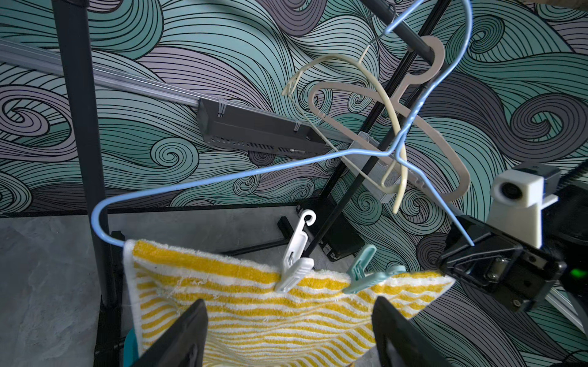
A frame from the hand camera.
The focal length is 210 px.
**Is the cloth at (254,310) nearer the camera than the surface at (54,308), or is it the reverse?**
The cloth at (254,310).

**If I'm looking through this camera, how far away is the surface at (356,214)? Round it.**
About 40 in.

**how far between the cloth at (254,310) and the surface at (494,100)
Round it.**
About 34 in.

**Report the point-to-point distance between the surface at (356,214) and the surface at (261,191). Round it.**
About 19 in.

**Say which is more distant from the camera: the surface at (494,100) or the surface at (261,191).**
The surface at (261,191).

**what is distance of the surface at (506,131) to the camera
Round it.**
About 24 in.

**How far away does the surface at (515,111) sit from the point where this was shot? Round it.**
About 23 in.

